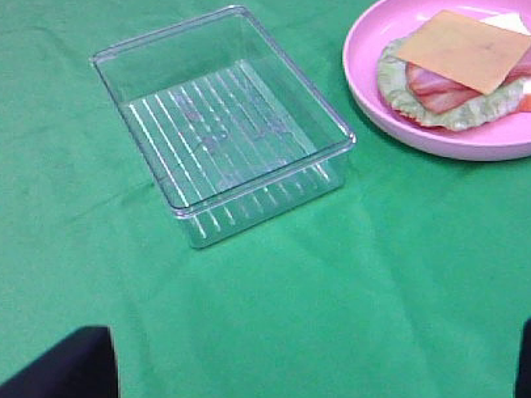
In gripper terms, how much left/right and up/down until the tool tip points at the thin yellow cheese square at [455, 46], in cm? Answer in a sentence.
The horizontal and vertical correction to target the thin yellow cheese square at [455, 46] is 11.3 cm to the right and 0.5 cm up.
lateral delta fingertips to the round pink plate at [517, 135]
I need it in cm. Answer in a sentence.
The side offset from the fingertips to the round pink plate at [517, 135] works out to 15.8 cm to the right.
Please estimate how far the round pink plate at [517, 135] lies ahead of the gripper tips along its pointing axis. I need it in cm. Answer in a sentence.
In the pointing direction, the distance still to close between the jaws and the round pink plate at [517, 135] is 37.2 cm.
tcp to the thin yellow cheese square at [455, 46] along the approach axis, how far
I need it in cm. Answer in a sentence.
Along the tool axis, the thin yellow cheese square at [455, 46] sits beyond the tool tip by 40.2 cm.
